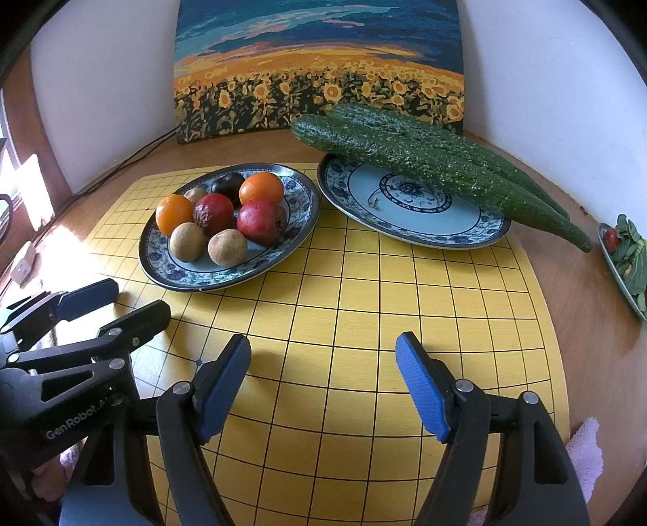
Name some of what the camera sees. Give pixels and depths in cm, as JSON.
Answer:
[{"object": "dark plum", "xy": [229, 183], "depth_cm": 17.2}, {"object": "sunflower painting", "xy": [320, 69], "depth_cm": 27.8}, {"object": "blue-patterned plate", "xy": [162, 267], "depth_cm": 14.6}, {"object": "yellow grid board", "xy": [404, 304], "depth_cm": 13.6}]

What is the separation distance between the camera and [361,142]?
0.178 meters

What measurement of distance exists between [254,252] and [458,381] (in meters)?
0.135

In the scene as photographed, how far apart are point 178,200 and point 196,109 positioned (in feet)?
0.941

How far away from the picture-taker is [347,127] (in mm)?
185

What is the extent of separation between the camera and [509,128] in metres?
0.290

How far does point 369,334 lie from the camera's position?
0.410ft

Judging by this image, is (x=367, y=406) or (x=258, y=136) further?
(x=258, y=136)

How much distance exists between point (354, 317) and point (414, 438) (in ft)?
0.233

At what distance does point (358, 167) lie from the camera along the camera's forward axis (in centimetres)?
22.2

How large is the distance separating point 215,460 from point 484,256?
0.211 metres

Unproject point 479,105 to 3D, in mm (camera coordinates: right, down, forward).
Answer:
(283, -302, 311)

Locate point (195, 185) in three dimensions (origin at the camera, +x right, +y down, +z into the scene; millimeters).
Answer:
(-123, -82, 203)

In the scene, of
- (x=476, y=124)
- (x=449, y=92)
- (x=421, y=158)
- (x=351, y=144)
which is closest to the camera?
(x=421, y=158)

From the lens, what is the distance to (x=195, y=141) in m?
0.337

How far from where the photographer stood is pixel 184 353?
117mm

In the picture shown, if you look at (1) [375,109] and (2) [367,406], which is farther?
(1) [375,109]

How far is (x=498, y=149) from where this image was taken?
12.63 inches
